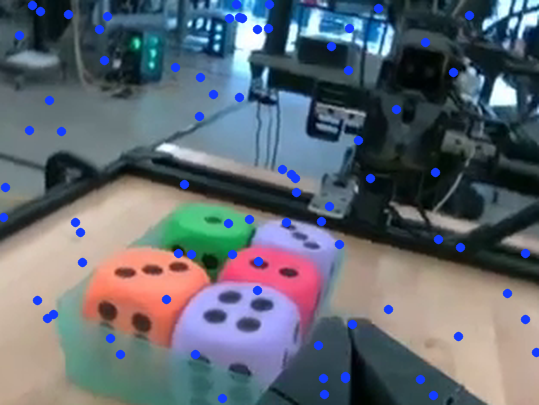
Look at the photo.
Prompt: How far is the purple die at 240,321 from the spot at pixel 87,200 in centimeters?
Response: 42.1cm

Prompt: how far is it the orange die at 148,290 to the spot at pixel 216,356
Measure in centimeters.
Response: 8.4cm

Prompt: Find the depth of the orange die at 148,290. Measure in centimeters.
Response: 41.6cm

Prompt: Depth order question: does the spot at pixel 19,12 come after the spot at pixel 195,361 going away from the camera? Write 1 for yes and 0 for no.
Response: 1

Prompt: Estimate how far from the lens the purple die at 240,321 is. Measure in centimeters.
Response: 38.7cm

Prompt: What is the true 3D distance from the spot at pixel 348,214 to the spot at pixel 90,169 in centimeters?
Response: 36.1cm

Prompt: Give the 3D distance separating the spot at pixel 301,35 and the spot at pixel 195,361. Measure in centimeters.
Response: 98.1cm

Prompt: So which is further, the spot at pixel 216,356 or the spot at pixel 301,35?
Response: the spot at pixel 301,35

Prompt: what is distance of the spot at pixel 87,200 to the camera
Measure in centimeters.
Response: 73.9cm

